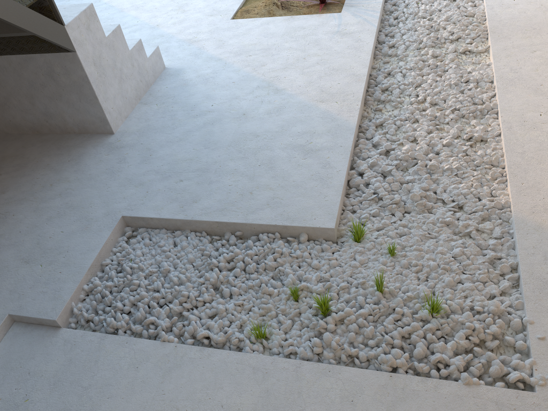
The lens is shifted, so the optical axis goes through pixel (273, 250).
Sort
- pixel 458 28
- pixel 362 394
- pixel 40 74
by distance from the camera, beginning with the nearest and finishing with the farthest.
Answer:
pixel 362 394 → pixel 40 74 → pixel 458 28

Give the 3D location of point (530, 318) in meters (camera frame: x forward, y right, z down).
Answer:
(1.89, 1.03, 0.27)

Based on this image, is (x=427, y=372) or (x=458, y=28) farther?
(x=458, y=28)

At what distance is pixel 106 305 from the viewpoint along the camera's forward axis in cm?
231

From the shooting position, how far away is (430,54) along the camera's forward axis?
3.51 meters

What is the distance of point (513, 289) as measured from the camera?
2040 millimetres

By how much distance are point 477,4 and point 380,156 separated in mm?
2240

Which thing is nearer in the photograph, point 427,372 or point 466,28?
point 427,372

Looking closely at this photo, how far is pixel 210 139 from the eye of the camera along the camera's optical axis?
302 cm

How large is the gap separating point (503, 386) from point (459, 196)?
1.06 metres

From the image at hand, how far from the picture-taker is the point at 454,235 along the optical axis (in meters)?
2.32

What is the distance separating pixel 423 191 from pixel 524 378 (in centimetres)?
107

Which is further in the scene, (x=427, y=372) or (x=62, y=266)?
(x=62, y=266)

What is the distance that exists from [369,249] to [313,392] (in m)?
0.78

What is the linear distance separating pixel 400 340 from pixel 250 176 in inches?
50.7

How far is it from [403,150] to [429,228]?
65 centimetres

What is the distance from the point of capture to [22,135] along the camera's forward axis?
345 centimetres

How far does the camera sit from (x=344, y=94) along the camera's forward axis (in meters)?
3.14

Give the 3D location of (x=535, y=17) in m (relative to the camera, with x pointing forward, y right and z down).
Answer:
(3.59, 1.99, -1.77)

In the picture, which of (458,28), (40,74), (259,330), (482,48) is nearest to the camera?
(259,330)

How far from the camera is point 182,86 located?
3.58 m

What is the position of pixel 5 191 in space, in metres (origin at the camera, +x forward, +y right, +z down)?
(2.98, -1.70, -0.37)

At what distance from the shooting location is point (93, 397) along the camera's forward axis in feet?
6.41
